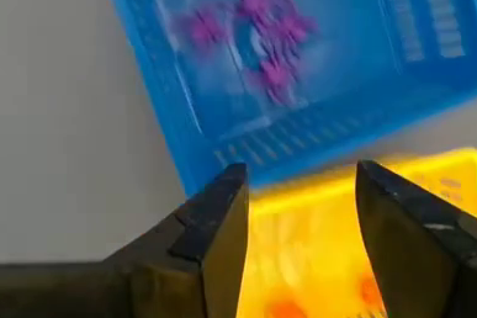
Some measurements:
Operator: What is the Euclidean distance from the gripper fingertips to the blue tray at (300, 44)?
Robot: 12 centimeters
